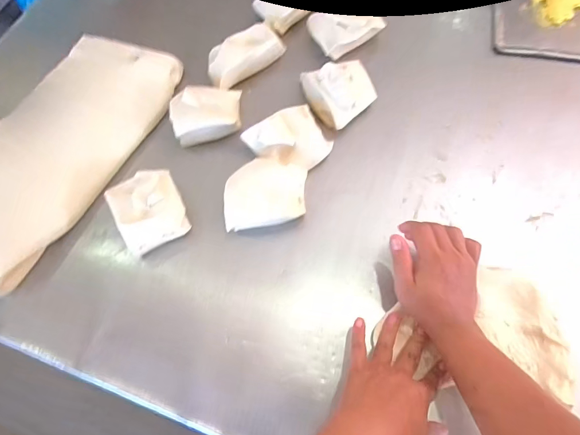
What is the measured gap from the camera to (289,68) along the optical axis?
0.673 metres

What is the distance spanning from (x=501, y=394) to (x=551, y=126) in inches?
17.47

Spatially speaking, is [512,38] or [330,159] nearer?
[330,159]

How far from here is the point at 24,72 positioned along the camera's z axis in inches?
28.44

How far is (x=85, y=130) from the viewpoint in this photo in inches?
22.45

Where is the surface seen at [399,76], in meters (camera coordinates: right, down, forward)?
(0.183, -0.236, 0.623)

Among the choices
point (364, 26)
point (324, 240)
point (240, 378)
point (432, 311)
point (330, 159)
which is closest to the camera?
point (432, 311)

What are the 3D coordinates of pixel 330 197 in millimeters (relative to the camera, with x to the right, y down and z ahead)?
(58, -29, 532)

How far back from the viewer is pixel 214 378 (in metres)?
0.445

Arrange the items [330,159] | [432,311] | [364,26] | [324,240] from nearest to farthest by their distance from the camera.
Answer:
[432,311], [324,240], [330,159], [364,26]

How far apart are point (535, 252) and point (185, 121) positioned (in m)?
0.520

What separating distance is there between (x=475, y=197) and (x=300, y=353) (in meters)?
0.329

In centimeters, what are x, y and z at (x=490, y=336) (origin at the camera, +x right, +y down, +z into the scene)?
(23.2, 13.9, 43.1)

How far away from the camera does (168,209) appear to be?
1.634 feet

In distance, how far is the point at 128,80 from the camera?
60.9 centimetres

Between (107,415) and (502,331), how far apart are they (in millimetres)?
1285

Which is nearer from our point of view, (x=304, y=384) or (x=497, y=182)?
(x=304, y=384)

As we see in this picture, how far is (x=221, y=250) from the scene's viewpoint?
1.669 feet

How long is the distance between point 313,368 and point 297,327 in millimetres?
50

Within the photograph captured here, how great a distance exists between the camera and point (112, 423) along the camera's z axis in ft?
4.076

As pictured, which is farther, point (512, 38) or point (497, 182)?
point (512, 38)

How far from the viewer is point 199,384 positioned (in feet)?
1.458

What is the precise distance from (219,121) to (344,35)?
267 millimetres
